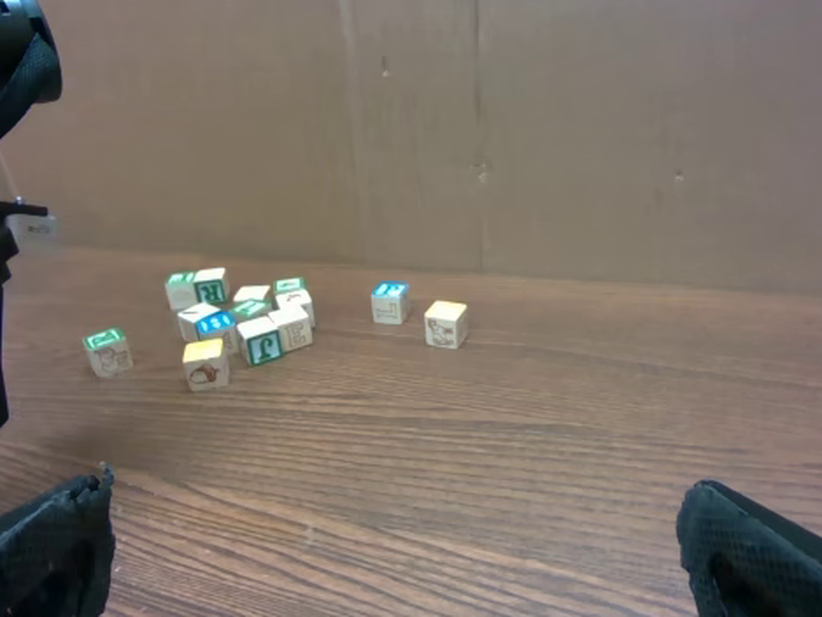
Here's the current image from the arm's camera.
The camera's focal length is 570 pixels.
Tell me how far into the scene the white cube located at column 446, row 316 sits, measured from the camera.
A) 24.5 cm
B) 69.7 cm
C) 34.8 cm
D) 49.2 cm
D
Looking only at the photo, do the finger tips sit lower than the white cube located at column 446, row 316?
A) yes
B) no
A
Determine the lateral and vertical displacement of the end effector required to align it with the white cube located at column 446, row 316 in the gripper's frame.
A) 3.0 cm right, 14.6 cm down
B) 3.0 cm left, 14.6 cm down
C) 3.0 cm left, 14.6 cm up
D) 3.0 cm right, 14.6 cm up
A
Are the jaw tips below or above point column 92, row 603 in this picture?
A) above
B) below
A
